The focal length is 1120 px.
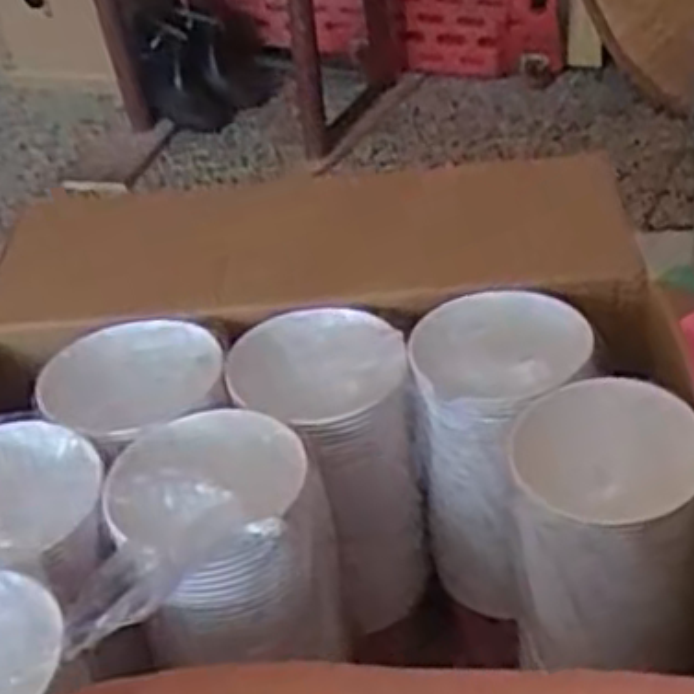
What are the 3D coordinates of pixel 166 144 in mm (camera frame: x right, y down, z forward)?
(-378, -428, 2388)

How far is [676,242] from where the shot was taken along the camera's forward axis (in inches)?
72.24

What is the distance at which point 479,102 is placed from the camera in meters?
2.392

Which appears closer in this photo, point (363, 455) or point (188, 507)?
point (188, 507)

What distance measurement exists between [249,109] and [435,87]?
41.4cm

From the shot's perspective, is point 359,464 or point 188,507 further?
point 359,464

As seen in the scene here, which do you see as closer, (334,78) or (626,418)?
(626,418)

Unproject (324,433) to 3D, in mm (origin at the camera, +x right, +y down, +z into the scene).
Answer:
(-19, 76, 988)

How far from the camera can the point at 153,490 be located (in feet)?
3.003

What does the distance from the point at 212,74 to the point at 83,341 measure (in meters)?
1.510

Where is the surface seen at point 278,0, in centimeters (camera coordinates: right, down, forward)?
(-14.9, -76.6, 247.2)

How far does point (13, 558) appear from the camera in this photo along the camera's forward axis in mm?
872

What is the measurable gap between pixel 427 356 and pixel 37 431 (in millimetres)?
353

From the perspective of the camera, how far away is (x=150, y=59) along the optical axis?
2.481 m

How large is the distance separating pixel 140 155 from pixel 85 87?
0.431m

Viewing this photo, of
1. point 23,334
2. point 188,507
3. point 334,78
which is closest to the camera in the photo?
point 188,507

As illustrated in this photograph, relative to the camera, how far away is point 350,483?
1037mm

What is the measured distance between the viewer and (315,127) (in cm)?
232.7

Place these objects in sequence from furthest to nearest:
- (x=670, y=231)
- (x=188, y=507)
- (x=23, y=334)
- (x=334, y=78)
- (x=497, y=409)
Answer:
(x=334, y=78) → (x=670, y=231) → (x=23, y=334) → (x=497, y=409) → (x=188, y=507)

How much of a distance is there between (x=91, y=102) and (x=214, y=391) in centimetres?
175.4

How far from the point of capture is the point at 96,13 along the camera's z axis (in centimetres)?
240.0

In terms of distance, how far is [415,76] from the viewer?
2515 millimetres

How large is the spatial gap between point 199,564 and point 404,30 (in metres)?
1.906
